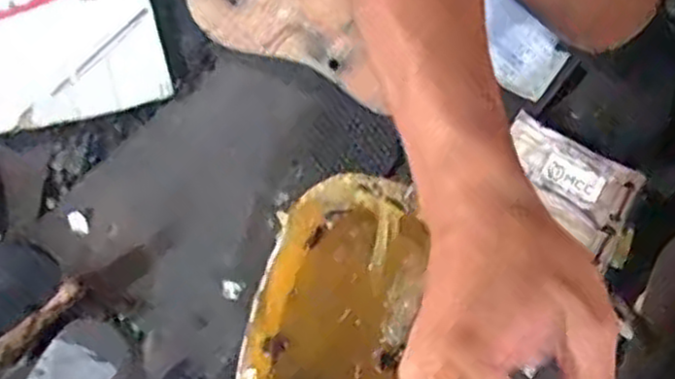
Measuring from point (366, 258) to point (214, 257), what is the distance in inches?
5.64

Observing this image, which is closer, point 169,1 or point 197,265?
point 197,265

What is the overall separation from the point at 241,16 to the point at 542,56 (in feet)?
0.823

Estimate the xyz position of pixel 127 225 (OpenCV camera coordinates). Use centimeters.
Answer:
(-16.1, 3.2, 64.3)

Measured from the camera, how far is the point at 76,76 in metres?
0.684

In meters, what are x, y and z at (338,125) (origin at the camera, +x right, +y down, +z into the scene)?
(0.004, -0.048, 0.607)

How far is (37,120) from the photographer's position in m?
0.677

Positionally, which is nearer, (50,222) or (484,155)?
(484,155)

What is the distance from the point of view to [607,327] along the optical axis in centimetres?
25.4

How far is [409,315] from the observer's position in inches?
20.25

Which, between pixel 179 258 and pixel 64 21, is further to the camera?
pixel 64 21

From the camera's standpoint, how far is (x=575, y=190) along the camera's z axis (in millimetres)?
495

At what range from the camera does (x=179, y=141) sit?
0.664 meters

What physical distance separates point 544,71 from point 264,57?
0.229 metres

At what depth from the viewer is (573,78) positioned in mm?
567

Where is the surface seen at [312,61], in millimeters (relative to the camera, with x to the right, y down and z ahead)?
(-16, -101, 632)

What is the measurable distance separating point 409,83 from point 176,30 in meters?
0.401

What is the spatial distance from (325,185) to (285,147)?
0.130 m

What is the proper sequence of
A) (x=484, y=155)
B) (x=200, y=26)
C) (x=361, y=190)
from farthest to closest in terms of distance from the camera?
(x=200, y=26) > (x=361, y=190) > (x=484, y=155)

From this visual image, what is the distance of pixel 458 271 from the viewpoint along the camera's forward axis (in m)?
0.268

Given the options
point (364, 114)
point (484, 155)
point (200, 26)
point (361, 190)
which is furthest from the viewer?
point (200, 26)

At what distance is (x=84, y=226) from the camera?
647 mm

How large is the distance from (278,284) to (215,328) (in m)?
0.126
